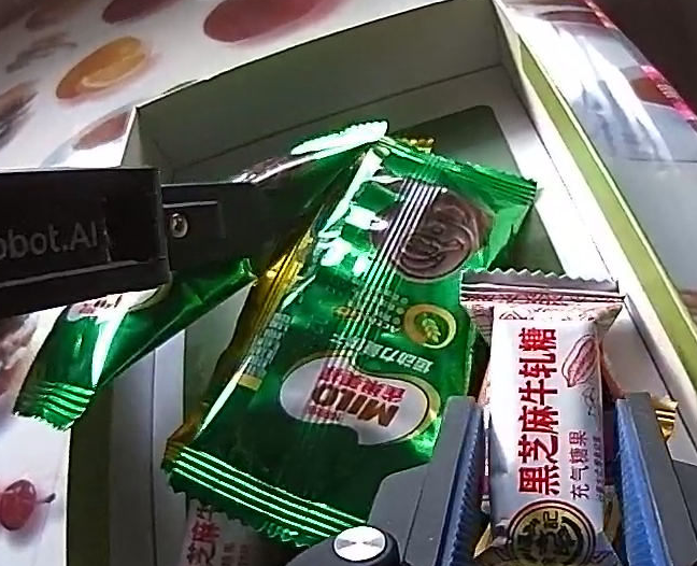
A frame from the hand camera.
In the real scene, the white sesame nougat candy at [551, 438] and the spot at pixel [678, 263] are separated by 9 cm, point to point.
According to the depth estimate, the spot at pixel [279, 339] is 15 cm from the camera.
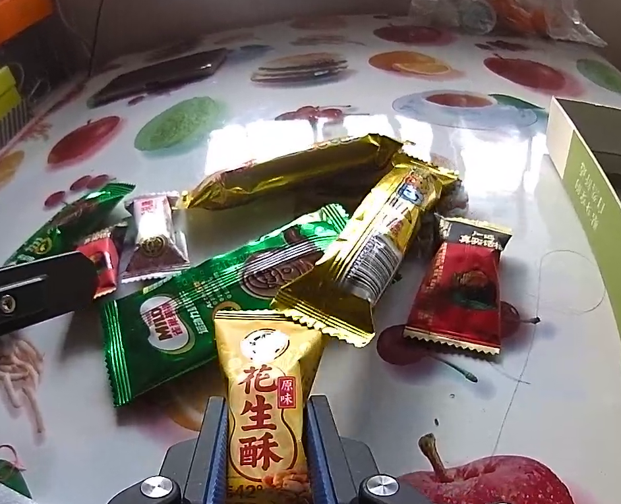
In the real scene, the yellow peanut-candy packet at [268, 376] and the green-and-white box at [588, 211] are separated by 18 cm, point to point.
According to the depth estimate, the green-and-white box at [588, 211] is 17 cm from the camera.
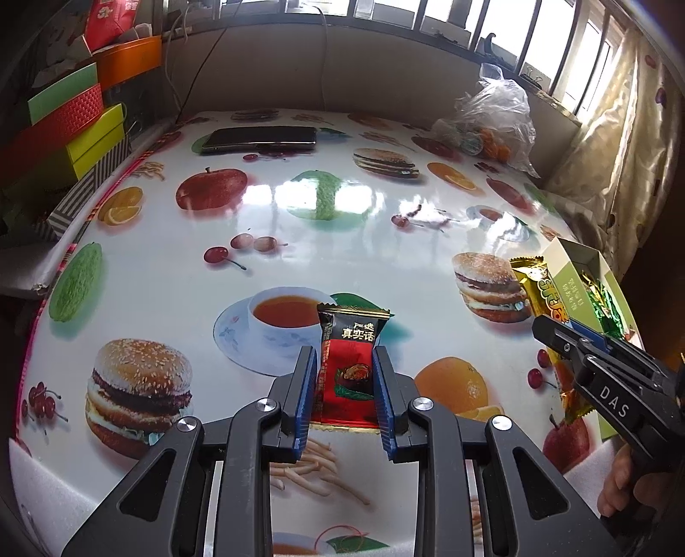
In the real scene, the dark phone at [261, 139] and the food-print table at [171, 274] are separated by 24 cm, point to point.
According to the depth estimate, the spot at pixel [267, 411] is 7 cm from the camera.
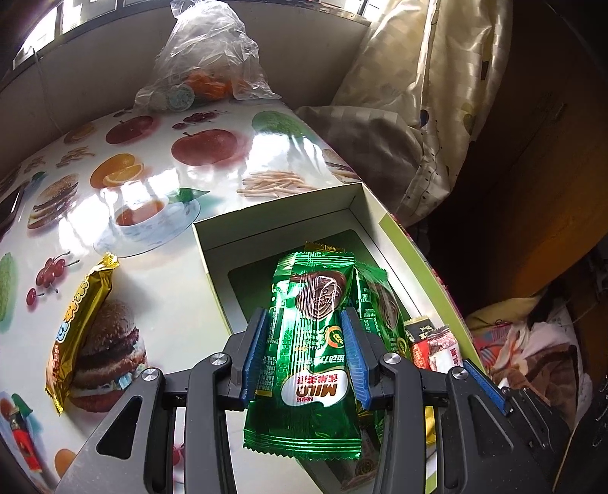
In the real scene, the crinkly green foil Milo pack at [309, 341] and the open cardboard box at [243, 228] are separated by 10 cm, point to point.
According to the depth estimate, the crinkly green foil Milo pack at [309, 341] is 11 cm from the camera.
